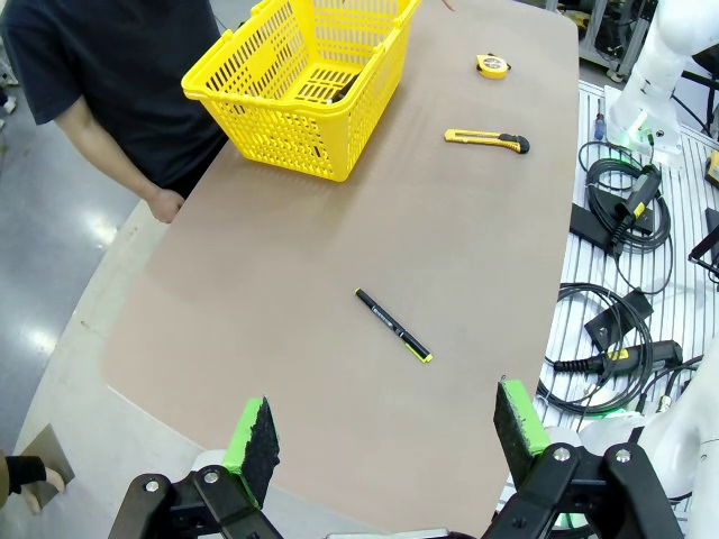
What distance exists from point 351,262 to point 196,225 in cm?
26.1

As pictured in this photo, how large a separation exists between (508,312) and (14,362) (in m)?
2.240

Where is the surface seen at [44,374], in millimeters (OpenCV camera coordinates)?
(-1450, 470, 1438)

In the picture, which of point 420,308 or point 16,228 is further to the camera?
point 16,228

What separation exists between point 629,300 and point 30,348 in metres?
2.341

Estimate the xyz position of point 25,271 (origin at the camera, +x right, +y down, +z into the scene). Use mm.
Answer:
(-1873, -9, 1740)

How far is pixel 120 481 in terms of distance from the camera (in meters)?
1.222

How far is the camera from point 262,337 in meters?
0.526

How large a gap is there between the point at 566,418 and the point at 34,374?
6.966ft

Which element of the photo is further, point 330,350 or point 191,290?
point 191,290

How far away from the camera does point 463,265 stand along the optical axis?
548mm

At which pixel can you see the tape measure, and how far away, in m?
[491,66], 0.702 m

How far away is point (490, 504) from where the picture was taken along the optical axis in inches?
16.24

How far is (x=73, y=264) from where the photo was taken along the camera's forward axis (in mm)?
1719

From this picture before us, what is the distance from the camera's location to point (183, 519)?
0.292 ft

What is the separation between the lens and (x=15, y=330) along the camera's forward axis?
1.585m

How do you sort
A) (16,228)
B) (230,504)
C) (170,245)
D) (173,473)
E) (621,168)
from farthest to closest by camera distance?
(16,228) > (173,473) > (621,168) > (170,245) > (230,504)

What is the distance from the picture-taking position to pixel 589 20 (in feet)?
6.248
